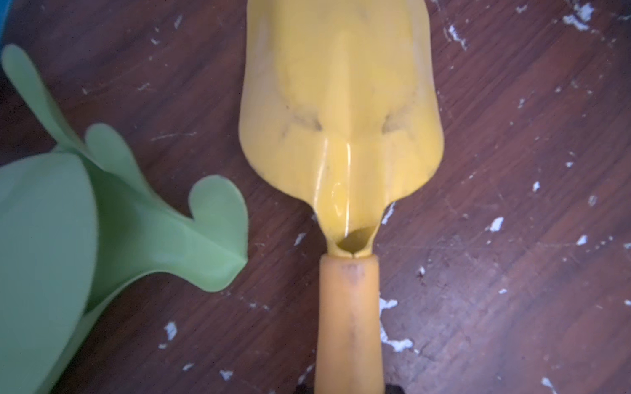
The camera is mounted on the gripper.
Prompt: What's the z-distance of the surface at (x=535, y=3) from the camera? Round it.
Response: 12 cm

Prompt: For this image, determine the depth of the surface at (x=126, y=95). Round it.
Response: 11 cm

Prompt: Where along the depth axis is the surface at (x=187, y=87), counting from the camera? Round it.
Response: 11 cm

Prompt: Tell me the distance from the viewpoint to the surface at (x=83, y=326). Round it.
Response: 10 cm

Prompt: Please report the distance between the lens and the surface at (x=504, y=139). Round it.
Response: 11 cm

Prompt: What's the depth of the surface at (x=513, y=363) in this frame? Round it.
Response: 10 cm

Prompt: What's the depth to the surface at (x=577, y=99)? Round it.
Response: 11 cm

